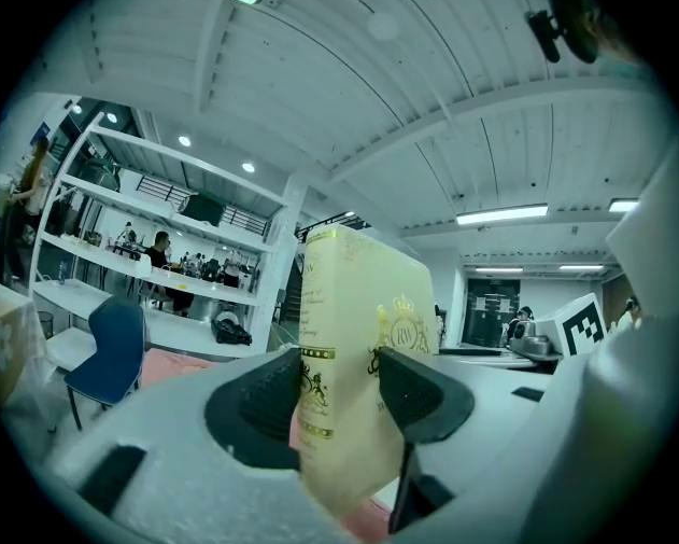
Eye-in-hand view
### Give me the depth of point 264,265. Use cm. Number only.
146.3

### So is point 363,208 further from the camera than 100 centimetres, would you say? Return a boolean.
True

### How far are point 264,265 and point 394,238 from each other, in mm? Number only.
2758

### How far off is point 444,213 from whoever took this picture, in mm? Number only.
2432

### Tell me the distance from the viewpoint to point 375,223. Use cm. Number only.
287.2

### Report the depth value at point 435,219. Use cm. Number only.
267.4

